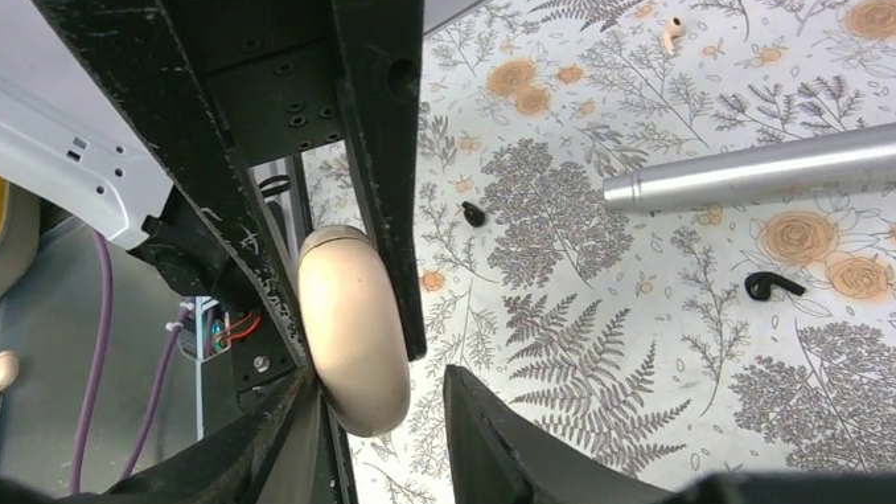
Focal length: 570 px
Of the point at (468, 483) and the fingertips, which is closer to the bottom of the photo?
The point at (468, 483).
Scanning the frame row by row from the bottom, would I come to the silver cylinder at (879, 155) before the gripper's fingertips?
No.
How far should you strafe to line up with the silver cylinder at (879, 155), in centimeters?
28.5cm to the right.
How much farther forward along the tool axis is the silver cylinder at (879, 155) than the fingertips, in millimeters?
194mm.
